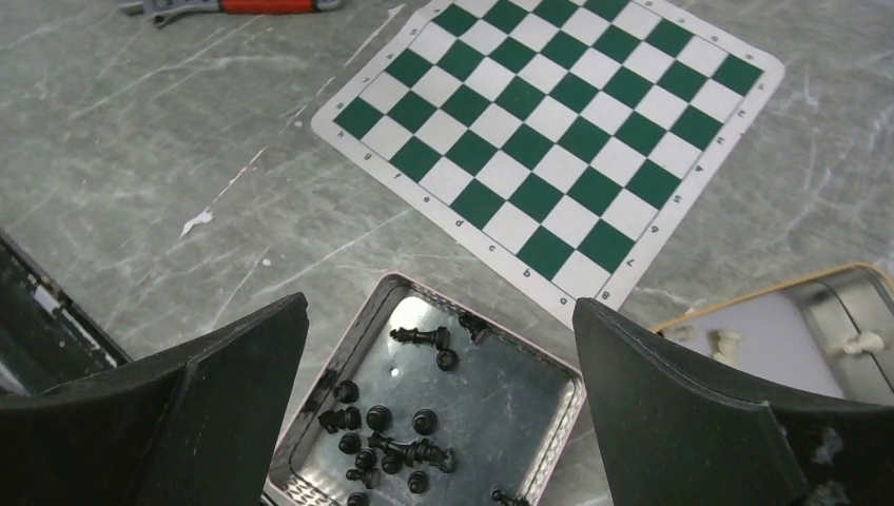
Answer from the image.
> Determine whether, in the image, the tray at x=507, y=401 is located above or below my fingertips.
The tray at x=507, y=401 appears below the fingertips in the image.
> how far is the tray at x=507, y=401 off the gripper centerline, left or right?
Roughly 1.8 inches to the right.
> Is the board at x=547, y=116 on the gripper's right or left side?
From what I can see, right.
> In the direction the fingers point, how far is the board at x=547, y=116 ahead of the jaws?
Around 11.7 inches to go.
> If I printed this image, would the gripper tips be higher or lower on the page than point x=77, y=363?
In the image, the gripper tips appear higher than point x=77, y=363.
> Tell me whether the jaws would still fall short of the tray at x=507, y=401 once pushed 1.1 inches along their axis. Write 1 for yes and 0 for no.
1
